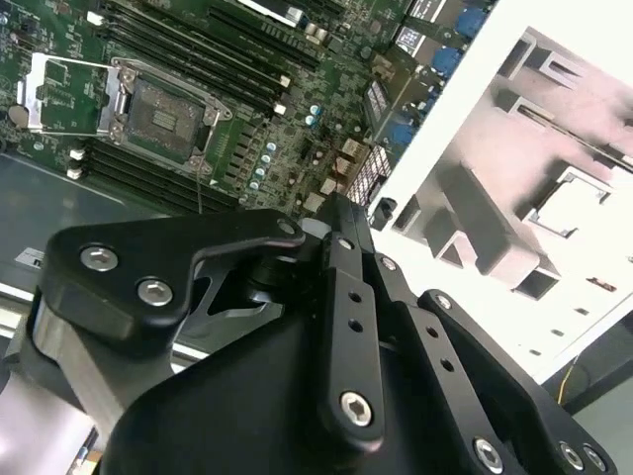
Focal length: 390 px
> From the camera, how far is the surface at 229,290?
4.2 in
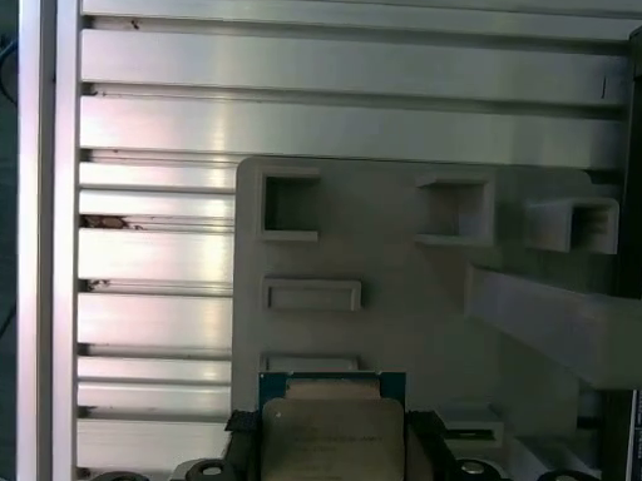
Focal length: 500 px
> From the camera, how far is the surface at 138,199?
11.7 in
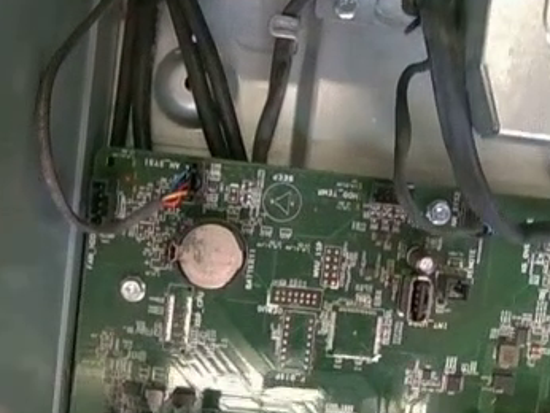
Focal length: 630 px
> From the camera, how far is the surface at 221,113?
8.4 in
